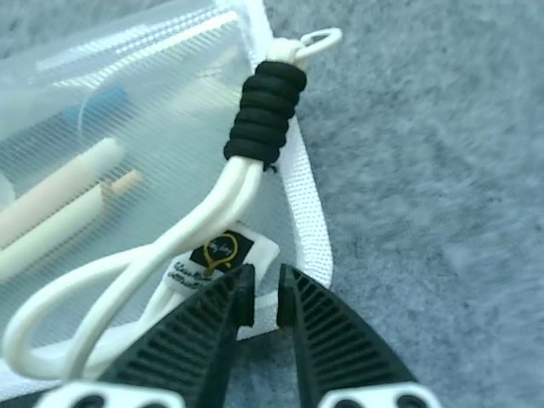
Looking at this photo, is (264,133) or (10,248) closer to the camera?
(264,133)

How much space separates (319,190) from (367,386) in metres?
0.077

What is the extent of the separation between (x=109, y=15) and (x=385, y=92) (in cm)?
12.7

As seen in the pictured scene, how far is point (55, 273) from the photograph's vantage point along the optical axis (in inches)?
5.95

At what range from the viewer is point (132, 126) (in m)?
0.159

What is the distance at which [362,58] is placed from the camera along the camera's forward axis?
0.151 meters

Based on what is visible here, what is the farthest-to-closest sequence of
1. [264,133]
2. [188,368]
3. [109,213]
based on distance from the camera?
[109,213]
[264,133]
[188,368]

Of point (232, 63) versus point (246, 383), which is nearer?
point (246, 383)

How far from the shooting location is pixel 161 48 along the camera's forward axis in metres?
0.164

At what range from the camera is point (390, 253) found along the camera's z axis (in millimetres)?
135

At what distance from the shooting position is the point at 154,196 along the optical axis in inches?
5.96

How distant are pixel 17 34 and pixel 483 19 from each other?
0.204m

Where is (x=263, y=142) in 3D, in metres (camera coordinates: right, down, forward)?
(-0.006, -0.020, 0.122)

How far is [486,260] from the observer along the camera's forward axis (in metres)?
0.129

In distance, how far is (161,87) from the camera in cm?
16.1

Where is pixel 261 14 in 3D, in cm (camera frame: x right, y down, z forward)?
(-0.8, -7.7, 15.5)

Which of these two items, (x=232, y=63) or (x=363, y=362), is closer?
(x=363, y=362)

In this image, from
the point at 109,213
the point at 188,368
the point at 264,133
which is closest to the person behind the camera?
the point at 188,368

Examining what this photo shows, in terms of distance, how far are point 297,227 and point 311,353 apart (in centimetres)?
5.5

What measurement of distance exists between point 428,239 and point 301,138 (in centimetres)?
5.7

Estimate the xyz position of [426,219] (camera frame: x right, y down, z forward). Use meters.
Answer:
(0.051, 0.005, 0.135)

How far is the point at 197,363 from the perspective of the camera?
84mm

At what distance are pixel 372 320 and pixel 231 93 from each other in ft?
0.336
